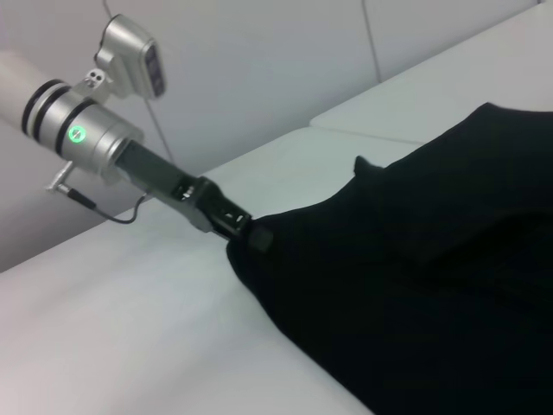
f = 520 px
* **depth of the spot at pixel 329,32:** 852 millimetres
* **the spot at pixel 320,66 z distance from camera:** 863 millimetres
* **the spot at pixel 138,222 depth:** 688 millimetres
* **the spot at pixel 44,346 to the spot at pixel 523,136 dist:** 503 millimetres
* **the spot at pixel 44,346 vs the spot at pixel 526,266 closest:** the spot at pixel 526,266
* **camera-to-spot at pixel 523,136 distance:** 534 millimetres
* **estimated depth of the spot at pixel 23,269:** 671 millimetres
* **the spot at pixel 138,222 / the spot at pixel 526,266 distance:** 482 millimetres
